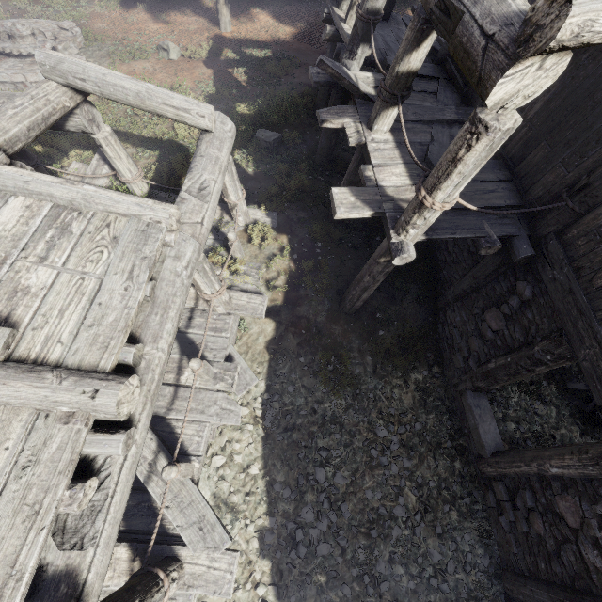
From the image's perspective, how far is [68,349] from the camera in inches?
113

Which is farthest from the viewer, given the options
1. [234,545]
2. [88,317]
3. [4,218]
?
[234,545]

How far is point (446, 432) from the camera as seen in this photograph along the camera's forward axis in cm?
674

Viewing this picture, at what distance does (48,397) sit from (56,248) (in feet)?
5.50

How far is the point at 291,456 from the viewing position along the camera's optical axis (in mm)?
6164

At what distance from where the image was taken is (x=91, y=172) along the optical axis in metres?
7.27

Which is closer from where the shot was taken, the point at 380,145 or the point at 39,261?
the point at 39,261

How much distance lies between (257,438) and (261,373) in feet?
4.28

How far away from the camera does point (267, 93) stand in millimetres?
10375

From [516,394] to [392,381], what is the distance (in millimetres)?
3046

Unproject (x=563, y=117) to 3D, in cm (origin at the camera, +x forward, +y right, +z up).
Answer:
(420, 367, 257)

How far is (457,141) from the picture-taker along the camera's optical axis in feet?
10.2

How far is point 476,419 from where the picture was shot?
579cm

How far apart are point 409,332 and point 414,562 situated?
4.47 m

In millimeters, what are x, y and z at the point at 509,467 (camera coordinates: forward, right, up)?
(5023, 3477, -2786)

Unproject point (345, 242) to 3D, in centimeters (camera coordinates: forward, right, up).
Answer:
(732, 109, 143)

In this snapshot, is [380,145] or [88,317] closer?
[88,317]

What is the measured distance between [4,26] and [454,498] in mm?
18457

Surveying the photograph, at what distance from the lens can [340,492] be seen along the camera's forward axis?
19.7 ft

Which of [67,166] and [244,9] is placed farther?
[244,9]

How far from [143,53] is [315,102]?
6.68 m

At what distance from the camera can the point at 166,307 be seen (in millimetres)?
3648

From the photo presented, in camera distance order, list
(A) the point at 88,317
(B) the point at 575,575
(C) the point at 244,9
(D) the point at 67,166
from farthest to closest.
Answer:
(C) the point at 244,9 > (D) the point at 67,166 > (B) the point at 575,575 > (A) the point at 88,317
